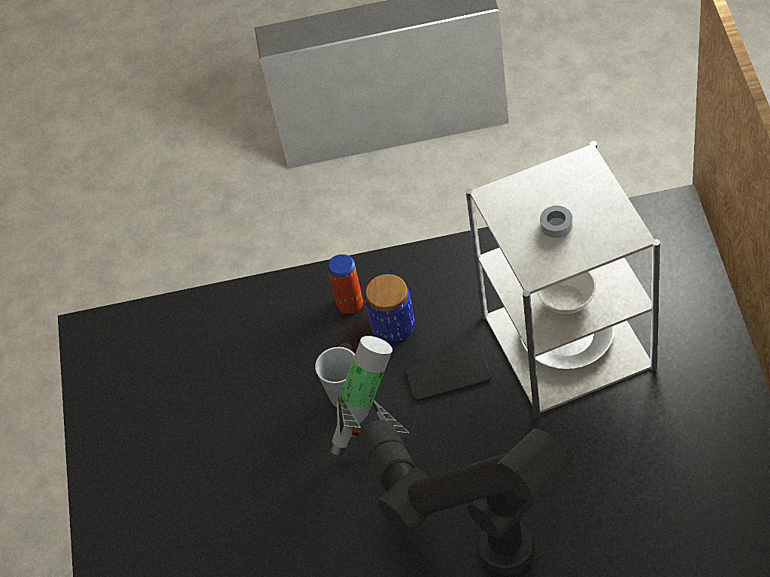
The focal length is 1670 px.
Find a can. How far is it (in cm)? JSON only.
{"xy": [345, 283], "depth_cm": 319.7}
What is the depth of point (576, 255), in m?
2.817
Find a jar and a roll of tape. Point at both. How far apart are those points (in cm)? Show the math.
Jar: pixel (389, 308), depth ≈ 314.0 cm
Roll of tape: pixel (556, 229), depth ≈ 283.1 cm
Offset in the image plane ≈ 31.3 cm
Depth offset = 314.0 - 283.1 = 30.9 cm
Total distance = √(offset in the image plane² + depth offset²) = √(31.3² + 30.9²) = 44.0 cm
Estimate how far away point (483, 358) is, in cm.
317.4
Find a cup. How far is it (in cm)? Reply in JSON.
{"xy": [334, 370], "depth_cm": 315.0}
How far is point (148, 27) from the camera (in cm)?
506.5
